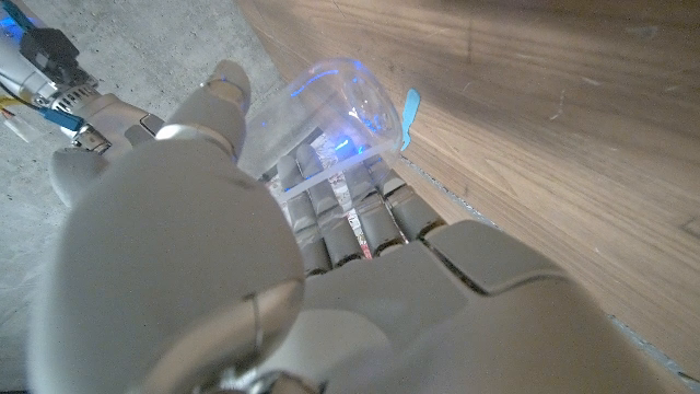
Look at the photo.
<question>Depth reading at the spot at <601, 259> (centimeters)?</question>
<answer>17.5 cm</answer>
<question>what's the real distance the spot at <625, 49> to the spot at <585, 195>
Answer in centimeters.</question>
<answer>8.5 cm</answer>
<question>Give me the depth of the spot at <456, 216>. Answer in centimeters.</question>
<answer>34.4 cm</answer>
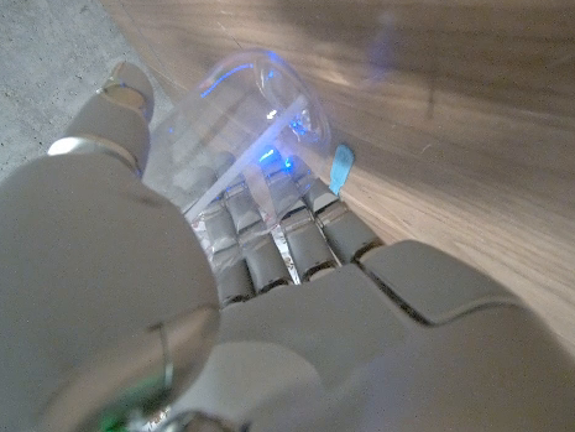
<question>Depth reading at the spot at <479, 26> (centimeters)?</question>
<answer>8.9 cm</answer>
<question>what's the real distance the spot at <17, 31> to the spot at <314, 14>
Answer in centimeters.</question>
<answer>72.9 cm</answer>
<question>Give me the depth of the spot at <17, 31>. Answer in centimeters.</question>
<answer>53.0 cm</answer>
